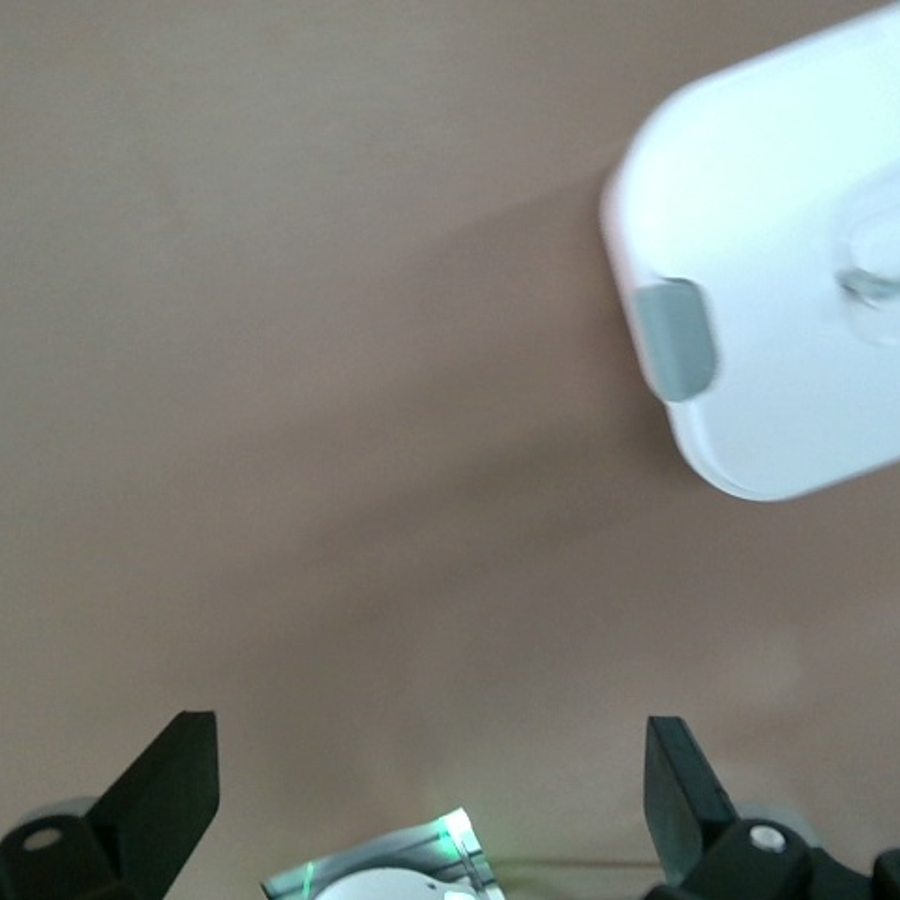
Question: Distance the end effector must still advance to draw level with the box near 869,246?
Answer: ~9.5 in

Question: What two moves in the plane perpendicular to the gripper's axis would put the TCP in line with the box near 869,246?
Answer: 8.7 in to the right and 6.1 in up

